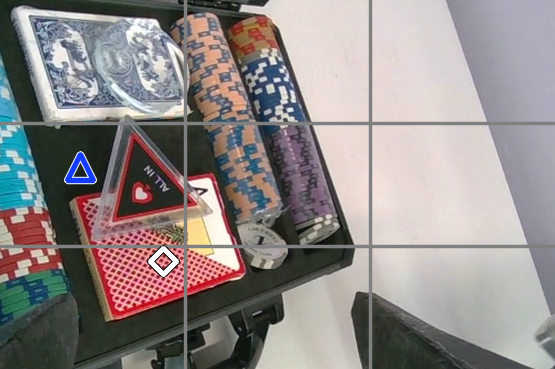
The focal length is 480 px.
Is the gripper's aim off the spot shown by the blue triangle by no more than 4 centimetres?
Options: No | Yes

No

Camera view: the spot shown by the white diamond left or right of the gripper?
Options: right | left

left

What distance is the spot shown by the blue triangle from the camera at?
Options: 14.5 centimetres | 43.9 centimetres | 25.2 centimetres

25.2 centimetres

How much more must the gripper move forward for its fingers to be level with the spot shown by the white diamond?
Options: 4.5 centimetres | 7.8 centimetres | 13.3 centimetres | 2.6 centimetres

7.8 centimetres

